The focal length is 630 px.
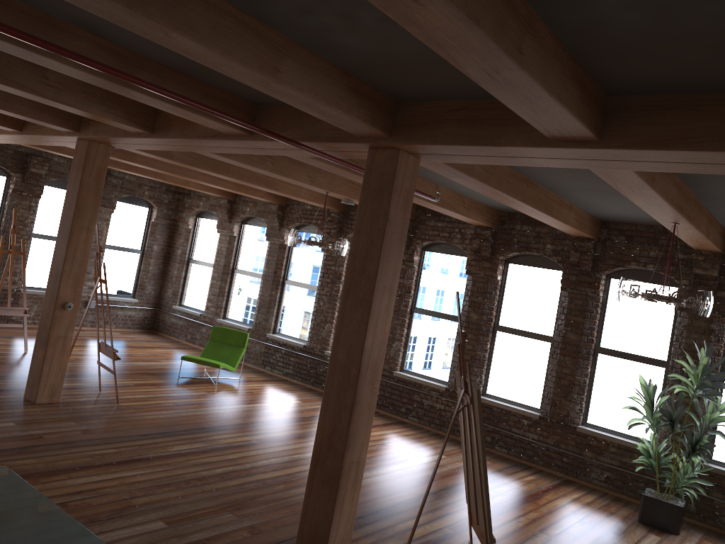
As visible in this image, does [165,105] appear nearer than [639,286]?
Yes

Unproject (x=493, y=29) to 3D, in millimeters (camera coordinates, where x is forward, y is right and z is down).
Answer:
(2436, 507, -829)

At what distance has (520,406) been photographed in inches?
346

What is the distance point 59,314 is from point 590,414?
6.71 metres

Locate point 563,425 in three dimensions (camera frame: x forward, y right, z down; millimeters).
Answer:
(8251, 2650, 2398)

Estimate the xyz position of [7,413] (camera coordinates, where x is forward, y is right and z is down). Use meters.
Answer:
(6.64, -3.76, 1.80)

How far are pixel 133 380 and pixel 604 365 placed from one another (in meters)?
6.56

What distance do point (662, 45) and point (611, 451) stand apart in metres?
6.39

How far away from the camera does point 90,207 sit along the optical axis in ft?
24.2

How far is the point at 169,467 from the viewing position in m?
5.93

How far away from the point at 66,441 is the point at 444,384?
5376mm

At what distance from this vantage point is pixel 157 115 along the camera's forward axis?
627cm

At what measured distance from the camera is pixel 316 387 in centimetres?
1085

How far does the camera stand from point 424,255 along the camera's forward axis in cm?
1015

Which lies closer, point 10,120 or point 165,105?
point 165,105

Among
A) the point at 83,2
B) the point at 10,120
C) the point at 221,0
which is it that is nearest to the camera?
the point at 83,2

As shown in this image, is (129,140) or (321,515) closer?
(321,515)

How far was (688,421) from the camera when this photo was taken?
24.3 ft

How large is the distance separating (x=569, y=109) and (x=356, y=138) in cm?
186

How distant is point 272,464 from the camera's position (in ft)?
21.6

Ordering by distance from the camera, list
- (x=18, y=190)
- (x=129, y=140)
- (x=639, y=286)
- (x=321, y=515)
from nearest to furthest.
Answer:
(x=321, y=515) → (x=639, y=286) → (x=129, y=140) → (x=18, y=190)

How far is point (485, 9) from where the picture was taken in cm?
237

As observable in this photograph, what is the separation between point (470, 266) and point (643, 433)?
3.17 m
